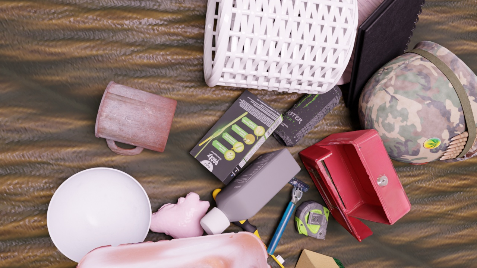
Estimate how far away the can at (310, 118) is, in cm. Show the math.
Endpoints: (277, 140), (336, 85)
Actual size ~ 14.4 cm
Size in the image = sqrt((336 - 277)**2 + (140 - 85)**2) = 81 px
Focal length ~ 340 px
Distance = focal length * actual size / size in the image = 340 * 14.4 / 81 = 60.4 cm
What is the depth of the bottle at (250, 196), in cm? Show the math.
Endpoints: (205, 231), (291, 155)
Actual size ~ 18.5 cm
Size in the image = sqrt((291 - 205)**2 + (231 - 155)**2) = 115 px
Distance = focal length * actual size / size in the image = 340 * 18.5 / 115 = 54.7 cm
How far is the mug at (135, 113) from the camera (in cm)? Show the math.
Endpoints: (97, 112), (169, 133)
Actual size ~ 11.9 cm
Size in the image = sqrt((169 - 97)**2 + (133 - 112)**2) = 75 px
Distance = focal length * actual size / size in the image = 340 * 11.9 / 75 = 53.9 cm
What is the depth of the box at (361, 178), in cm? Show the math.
Endpoints: (338, 132), (388, 224)
Actual size ~ 18.0 cm
Size in the image = sqrt((388 - 338)**2 + (224 - 132)**2) = 105 px
Distance = focal length * actual size / size in the image = 340 * 18.0 / 105 = 58.3 cm
